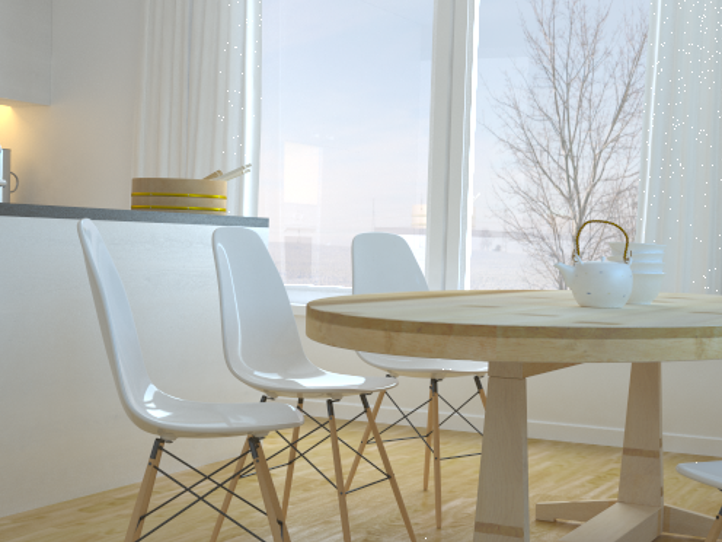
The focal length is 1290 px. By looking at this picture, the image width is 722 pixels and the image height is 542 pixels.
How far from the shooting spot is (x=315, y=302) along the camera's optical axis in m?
2.93

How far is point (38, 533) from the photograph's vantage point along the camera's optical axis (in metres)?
3.68

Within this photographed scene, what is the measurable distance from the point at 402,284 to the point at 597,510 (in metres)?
1.02

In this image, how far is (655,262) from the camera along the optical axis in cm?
332

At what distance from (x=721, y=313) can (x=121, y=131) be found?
4.47 metres

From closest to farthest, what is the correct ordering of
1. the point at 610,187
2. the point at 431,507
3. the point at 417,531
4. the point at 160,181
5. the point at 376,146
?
1. the point at 417,531
2. the point at 431,507
3. the point at 160,181
4. the point at 610,187
5. the point at 376,146

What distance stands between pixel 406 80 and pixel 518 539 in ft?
12.3

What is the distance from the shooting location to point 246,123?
6.40 meters

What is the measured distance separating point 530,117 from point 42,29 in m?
2.76

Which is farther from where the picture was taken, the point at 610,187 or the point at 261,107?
the point at 261,107

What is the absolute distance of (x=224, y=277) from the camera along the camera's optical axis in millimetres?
3591

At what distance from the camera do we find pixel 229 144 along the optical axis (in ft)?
21.0

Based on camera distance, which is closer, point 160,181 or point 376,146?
point 160,181

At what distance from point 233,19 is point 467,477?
2787 mm

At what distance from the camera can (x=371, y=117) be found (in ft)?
20.6

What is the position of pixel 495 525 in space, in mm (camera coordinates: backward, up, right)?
(-2785, -552, 292)

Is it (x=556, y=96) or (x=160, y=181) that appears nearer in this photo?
(x=160, y=181)

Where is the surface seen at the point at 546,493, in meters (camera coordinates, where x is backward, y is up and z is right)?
(-4.53, -0.78, 0.66)

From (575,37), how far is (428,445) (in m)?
2.51

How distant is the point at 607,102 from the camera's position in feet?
18.9

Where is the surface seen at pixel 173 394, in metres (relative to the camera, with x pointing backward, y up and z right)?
(-4.68, -0.45, -0.68)

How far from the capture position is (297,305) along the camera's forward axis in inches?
248

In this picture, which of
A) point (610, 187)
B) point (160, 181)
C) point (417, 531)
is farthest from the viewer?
point (610, 187)
